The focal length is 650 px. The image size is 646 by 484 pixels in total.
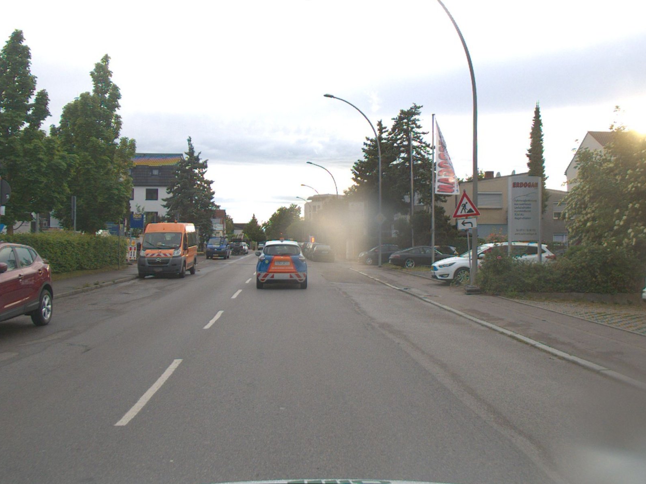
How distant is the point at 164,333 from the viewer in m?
11.1

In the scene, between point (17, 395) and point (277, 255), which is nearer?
point (17, 395)

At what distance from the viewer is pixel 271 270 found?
68.5ft

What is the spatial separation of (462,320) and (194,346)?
600cm

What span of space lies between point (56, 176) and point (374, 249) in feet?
92.8

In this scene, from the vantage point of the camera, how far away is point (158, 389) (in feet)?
22.6

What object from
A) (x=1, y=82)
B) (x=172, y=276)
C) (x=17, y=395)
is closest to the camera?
(x=17, y=395)

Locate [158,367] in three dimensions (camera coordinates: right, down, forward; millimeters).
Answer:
(-2029, 1479, 8012)

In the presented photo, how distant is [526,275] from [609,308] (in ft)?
12.7

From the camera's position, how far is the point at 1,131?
22498 millimetres

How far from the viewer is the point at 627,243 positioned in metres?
19.3

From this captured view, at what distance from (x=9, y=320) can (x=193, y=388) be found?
6.10 meters

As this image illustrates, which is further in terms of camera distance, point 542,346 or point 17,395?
point 542,346

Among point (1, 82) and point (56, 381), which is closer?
point (56, 381)

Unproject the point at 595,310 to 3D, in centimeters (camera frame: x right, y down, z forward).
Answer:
(605, 145, 1468)

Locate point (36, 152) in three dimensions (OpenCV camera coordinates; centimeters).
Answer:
(-998, -298, 2245)

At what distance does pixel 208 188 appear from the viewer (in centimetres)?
7362

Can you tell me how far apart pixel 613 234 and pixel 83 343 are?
1692cm

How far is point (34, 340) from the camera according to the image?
423 inches

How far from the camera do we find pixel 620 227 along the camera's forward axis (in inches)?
797

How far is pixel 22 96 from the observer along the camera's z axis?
23276 millimetres

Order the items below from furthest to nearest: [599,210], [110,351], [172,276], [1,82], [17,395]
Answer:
[172,276], [1,82], [599,210], [110,351], [17,395]

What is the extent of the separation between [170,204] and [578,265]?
57105 millimetres
